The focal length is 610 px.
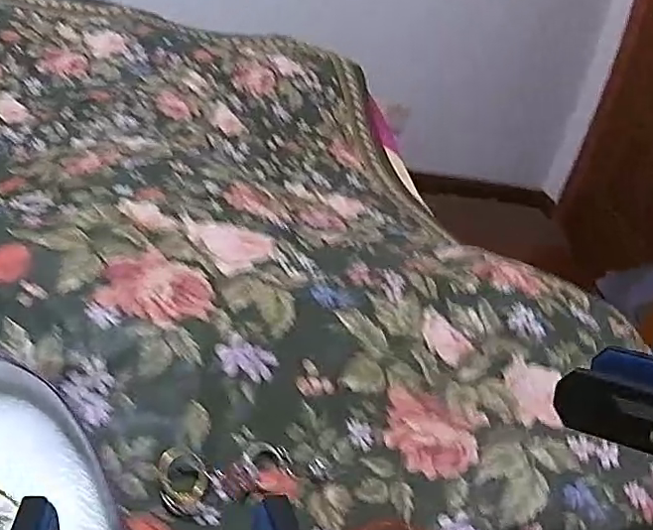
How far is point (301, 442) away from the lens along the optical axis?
27.6cm

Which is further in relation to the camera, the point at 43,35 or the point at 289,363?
the point at 43,35

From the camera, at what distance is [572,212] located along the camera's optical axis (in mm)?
2287

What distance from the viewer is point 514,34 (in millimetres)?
1952

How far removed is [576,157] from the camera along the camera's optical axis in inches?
88.98

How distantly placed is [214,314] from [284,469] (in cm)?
8.3

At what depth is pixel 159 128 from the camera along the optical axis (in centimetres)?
65.5

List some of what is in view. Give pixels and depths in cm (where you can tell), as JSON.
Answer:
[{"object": "purple heart-shaped tin", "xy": [17, 430], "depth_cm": 19.7}, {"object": "floral bedspread", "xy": [177, 278], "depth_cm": 30.6}, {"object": "gold ring", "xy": [184, 473]}]

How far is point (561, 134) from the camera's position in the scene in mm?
2332

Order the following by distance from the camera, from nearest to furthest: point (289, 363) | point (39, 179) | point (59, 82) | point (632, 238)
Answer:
point (289, 363)
point (39, 179)
point (59, 82)
point (632, 238)

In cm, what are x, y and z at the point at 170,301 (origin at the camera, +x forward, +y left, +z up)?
(29.0, 7.6, -1.7)

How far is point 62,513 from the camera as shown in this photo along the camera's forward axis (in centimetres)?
17.3

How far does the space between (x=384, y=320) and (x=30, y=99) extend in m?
0.502

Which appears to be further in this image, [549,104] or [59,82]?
[549,104]

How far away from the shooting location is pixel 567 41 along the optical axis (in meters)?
2.062

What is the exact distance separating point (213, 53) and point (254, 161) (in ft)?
0.663

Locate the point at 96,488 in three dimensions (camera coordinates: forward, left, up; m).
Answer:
(0.183, 0.075, -0.075)

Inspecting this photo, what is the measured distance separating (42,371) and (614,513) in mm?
276
